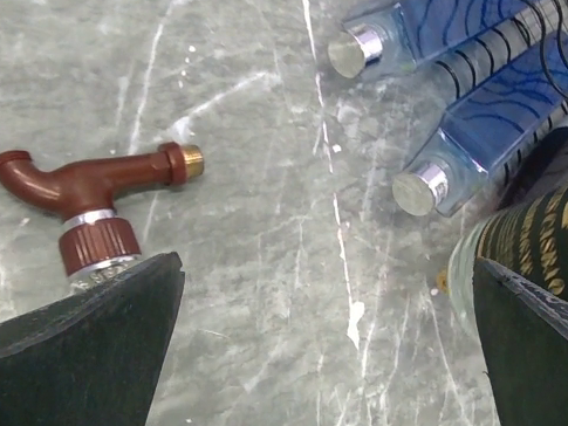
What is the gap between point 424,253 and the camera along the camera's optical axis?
1.354 ft

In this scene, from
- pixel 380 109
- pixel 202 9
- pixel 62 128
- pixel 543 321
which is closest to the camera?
pixel 543 321

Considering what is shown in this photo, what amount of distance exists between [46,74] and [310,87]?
0.183 meters

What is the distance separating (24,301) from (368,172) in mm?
251

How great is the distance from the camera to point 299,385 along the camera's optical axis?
33.7 centimetres

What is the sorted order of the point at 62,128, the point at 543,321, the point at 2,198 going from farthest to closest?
the point at 62,128, the point at 2,198, the point at 543,321

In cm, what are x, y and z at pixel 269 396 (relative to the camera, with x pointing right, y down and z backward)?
(-0.8, 11.7, -32.7)

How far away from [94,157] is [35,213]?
0.149 feet

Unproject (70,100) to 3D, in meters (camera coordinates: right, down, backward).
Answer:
(-0.125, -0.067, -0.316)

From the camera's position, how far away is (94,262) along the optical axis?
0.267 m

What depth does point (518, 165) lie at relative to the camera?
1.549 ft

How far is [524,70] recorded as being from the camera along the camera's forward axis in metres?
0.429

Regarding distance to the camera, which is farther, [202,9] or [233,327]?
[202,9]

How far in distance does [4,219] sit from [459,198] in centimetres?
28.2

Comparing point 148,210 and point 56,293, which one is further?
point 148,210

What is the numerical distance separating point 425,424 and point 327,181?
0.654 ft

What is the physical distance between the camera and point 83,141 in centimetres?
31.3

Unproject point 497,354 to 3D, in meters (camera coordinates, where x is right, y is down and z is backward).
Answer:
(0.052, 0.035, -0.119)

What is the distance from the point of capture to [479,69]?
0.486 metres

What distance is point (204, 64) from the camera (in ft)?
1.185

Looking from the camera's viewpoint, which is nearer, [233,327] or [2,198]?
[2,198]

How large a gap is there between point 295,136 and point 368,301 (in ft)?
0.445

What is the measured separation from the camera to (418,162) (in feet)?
1.146
